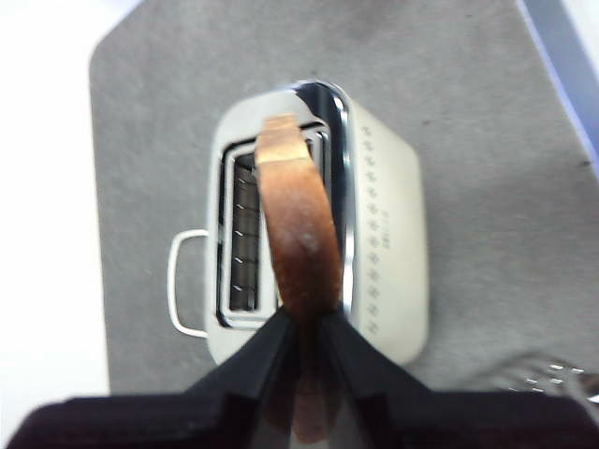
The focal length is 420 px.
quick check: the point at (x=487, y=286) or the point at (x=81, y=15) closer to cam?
point at (x=487, y=286)
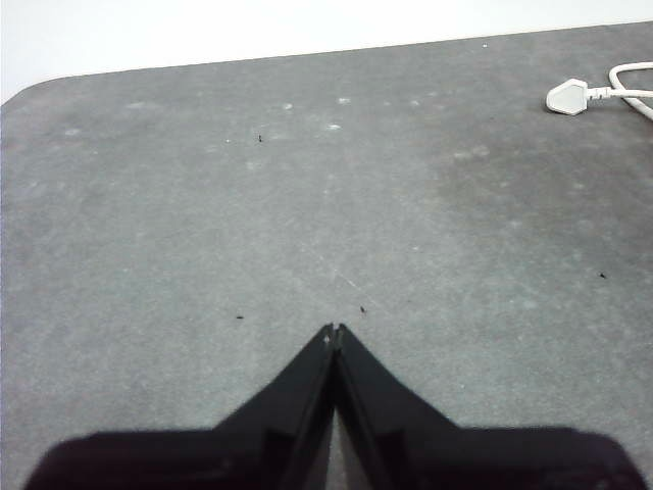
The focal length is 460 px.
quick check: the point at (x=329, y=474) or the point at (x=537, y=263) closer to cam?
point at (x=329, y=474)
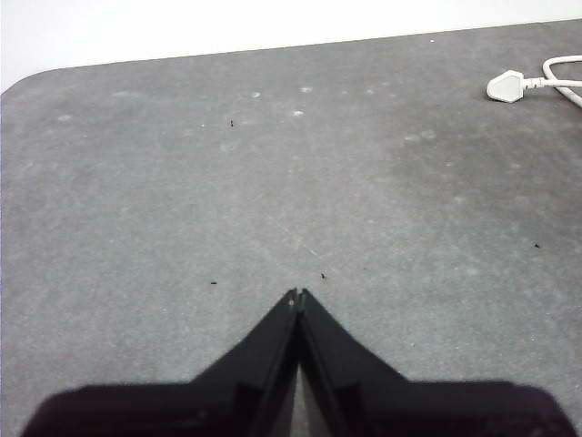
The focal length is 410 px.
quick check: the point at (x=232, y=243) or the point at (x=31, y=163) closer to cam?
point at (x=232, y=243)
